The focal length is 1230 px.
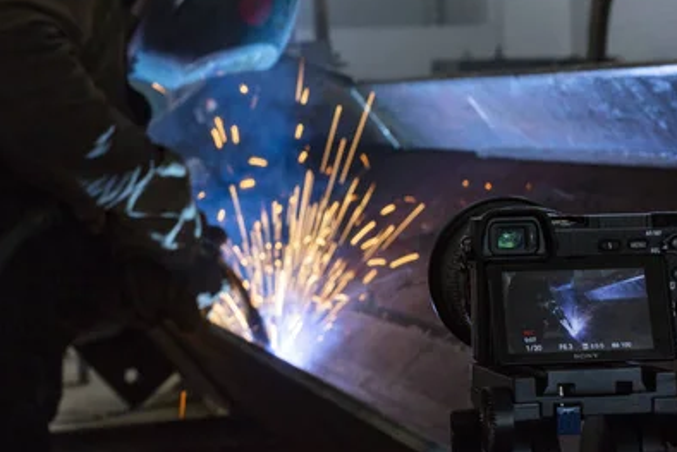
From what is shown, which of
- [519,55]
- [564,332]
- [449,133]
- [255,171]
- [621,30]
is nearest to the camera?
[564,332]

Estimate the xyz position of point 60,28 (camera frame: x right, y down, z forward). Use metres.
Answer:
(-0.46, -0.33, 2.03)

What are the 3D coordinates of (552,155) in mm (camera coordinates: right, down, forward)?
(389, -128, 2223)

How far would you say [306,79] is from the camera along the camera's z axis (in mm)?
3022

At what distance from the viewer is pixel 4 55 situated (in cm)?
198

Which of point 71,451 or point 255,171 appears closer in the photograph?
point 71,451

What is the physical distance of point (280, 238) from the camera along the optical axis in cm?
285

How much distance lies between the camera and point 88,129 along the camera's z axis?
6.77 feet

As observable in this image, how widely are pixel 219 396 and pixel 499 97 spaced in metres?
0.79

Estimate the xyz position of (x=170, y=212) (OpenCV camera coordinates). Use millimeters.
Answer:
(-309, -26, 2278)

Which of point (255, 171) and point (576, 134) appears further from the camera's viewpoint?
point (255, 171)

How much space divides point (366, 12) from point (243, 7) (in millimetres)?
4395

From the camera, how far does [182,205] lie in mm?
2297

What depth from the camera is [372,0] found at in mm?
6788

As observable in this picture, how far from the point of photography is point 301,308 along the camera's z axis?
100 inches

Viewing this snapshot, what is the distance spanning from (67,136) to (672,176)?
3.20 feet

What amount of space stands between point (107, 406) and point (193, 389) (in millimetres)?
676

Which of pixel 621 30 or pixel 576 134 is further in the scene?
pixel 621 30

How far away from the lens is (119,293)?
237cm

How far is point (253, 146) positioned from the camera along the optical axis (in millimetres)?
3092

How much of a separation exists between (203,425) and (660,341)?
165 centimetres

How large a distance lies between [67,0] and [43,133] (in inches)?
9.2

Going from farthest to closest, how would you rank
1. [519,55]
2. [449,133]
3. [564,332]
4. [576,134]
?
[519,55], [449,133], [576,134], [564,332]
